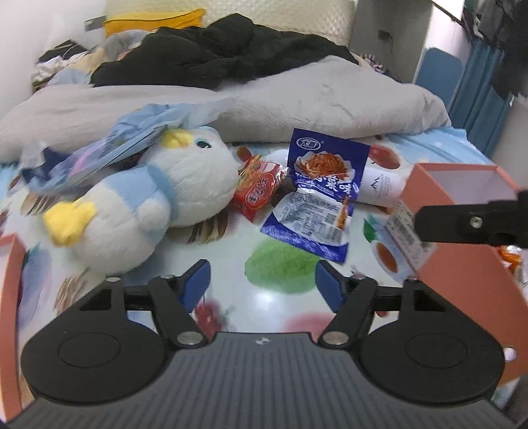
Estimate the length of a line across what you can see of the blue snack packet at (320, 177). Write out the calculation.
Physical span: about 15.7 cm
Edges: (301, 249), (332, 136)
Span in the image = sqrt((332 - 301)^2 + (249 - 136)^2) = 117 px
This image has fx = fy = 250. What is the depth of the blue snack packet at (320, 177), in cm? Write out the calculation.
Distance = focal length * physical span / span in the image = 250 * 15.7 / 117 = 33.5 cm
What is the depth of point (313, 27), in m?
1.463
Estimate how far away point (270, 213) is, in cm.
33.5
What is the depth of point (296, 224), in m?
0.321
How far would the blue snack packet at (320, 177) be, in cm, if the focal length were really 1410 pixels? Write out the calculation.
Distance = focal length * physical span / span in the image = 1410 * 15.7 / 117 = 189.2 cm
